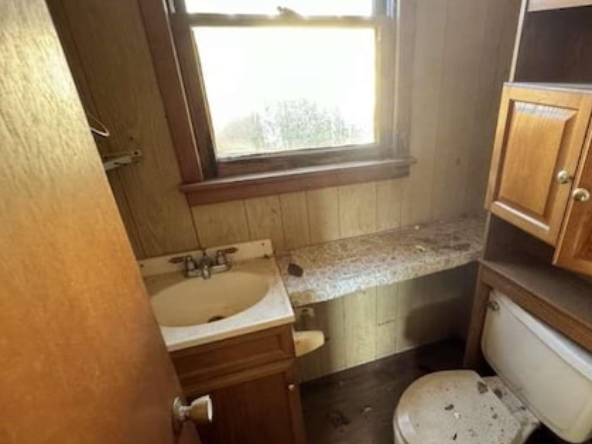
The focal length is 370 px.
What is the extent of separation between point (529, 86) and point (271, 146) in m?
0.82

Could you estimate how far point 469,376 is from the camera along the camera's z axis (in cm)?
119

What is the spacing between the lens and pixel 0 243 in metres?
0.40

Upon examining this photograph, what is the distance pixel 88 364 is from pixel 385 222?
123 cm

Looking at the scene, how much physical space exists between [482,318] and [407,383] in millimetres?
560

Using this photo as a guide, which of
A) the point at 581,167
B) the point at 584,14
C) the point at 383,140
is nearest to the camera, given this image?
the point at 581,167

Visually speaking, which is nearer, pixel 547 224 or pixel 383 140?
pixel 547 224

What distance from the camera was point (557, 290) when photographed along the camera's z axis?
1.03 meters

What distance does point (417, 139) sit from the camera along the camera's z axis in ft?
4.65

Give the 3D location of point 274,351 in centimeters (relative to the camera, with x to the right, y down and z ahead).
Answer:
(-5, 40, 114)

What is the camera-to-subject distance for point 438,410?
108 cm

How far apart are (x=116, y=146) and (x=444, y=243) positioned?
1167 millimetres

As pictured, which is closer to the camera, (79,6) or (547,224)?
(547,224)

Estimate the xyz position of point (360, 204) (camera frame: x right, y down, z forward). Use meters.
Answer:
(0.27, -0.07, 1.47)

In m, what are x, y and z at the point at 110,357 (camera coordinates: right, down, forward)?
(-0.24, 0.18, 0.54)

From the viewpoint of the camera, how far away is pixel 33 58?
0.49 meters

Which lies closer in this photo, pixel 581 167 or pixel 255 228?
pixel 581 167

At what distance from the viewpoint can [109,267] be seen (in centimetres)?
57

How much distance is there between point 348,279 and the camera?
126 centimetres

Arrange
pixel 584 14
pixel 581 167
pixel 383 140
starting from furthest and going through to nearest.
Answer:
pixel 383 140
pixel 584 14
pixel 581 167

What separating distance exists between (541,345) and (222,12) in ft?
4.51

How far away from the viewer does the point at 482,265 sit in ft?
4.00

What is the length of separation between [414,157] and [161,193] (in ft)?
3.00
